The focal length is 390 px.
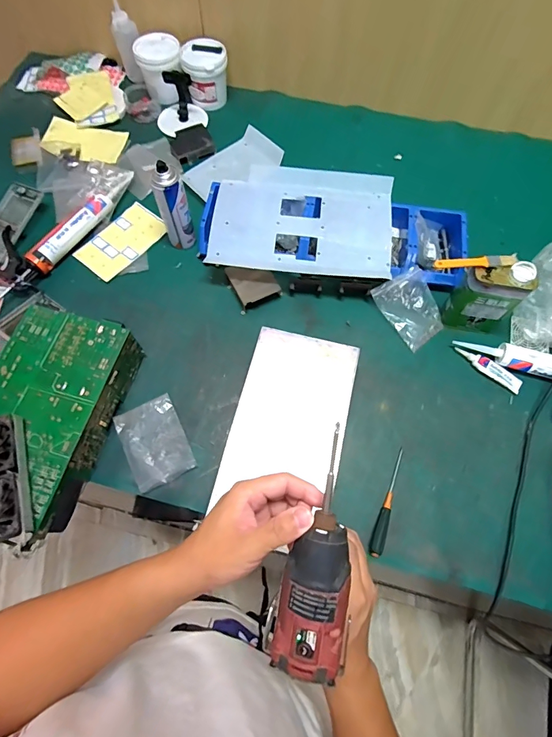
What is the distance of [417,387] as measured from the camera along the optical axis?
837mm

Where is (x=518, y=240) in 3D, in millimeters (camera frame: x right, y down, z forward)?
(630, -333, 1016)

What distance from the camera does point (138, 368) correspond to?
852 millimetres

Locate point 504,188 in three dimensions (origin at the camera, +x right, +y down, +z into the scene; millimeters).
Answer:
(630, -495, 1078)

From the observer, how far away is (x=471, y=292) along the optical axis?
806 mm

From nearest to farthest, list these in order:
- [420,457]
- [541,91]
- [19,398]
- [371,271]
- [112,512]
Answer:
[19,398] → [420,457] → [371,271] → [541,91] → [112,512]

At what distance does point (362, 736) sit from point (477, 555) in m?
0.48

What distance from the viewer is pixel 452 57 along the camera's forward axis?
3.478 feet

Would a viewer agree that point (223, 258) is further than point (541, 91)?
No

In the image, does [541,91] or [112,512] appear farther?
[112,512]

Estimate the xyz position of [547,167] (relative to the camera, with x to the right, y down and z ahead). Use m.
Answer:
(0.760, -0.563, 1.095)

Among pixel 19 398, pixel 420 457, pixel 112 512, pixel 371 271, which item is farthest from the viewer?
pixel 112 512

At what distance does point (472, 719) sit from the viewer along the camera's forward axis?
3.963 feet

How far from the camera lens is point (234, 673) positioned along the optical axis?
14.38 inches

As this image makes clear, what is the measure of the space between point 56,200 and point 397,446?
3.432 ft

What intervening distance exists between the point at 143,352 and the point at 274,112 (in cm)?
83.8

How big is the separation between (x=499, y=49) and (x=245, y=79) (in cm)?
70.3

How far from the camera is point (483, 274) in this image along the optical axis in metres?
0.75

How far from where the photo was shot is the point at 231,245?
0.91 m

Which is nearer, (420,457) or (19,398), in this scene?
(19,398)

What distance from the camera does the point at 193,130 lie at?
3.671 ft

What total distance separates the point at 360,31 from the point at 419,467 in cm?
111.4

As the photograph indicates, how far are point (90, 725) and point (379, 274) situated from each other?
2.751 feet
